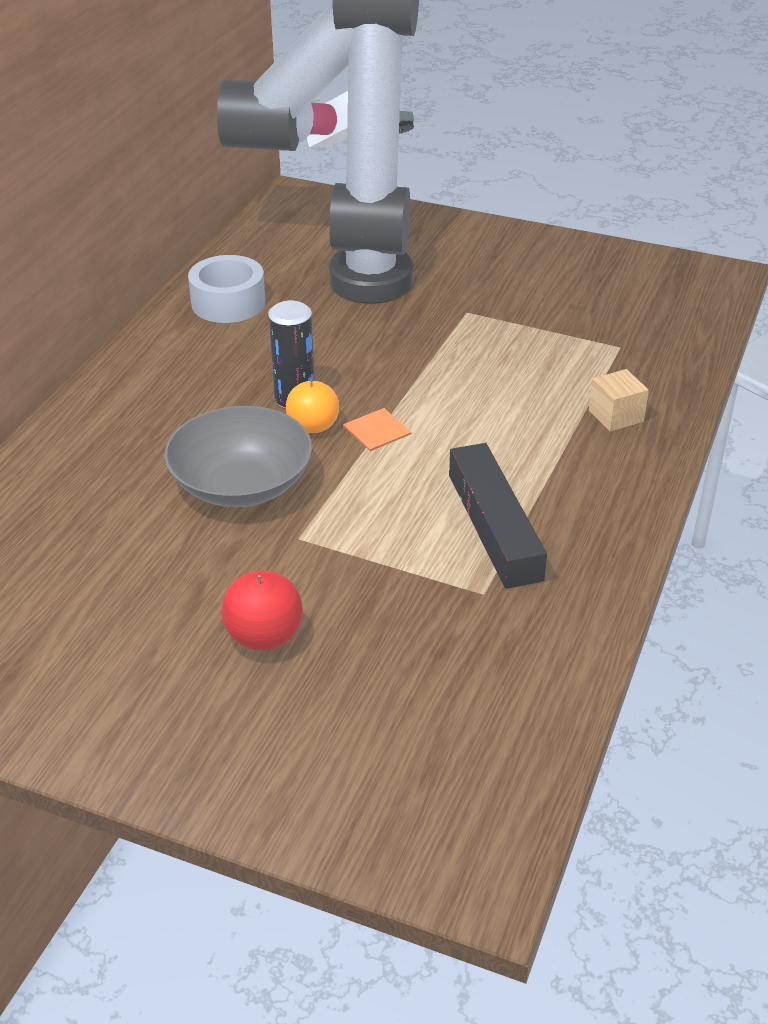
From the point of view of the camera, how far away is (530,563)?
1.390 metres

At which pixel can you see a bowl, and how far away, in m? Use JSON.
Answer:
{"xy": [238, 455], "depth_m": 1.578}

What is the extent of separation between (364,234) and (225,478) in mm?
454

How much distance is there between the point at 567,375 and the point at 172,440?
53.4 cm

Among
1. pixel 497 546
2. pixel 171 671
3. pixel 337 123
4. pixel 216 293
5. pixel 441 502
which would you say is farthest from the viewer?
pixel 337 123

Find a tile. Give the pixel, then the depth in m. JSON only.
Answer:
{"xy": [377, 429], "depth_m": 1.621}

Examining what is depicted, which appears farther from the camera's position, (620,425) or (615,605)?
(620,425)

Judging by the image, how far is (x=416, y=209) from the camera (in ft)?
6.795

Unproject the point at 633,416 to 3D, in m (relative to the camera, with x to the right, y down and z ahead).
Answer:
(0.312, -0.119, 1.622)

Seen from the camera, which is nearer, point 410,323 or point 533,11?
point 410,323

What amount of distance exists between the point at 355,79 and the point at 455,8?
150.81 inches

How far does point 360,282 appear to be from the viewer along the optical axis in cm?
183.3

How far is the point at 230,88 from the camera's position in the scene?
1.809 meters

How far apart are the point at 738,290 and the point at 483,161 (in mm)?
2457

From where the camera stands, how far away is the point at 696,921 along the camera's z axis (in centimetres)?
208.9

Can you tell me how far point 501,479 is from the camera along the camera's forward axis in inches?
58.36

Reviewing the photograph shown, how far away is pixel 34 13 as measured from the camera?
1467mm

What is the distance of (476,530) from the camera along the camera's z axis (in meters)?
1.477

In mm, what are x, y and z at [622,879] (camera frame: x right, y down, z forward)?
(395, 608, 2149)
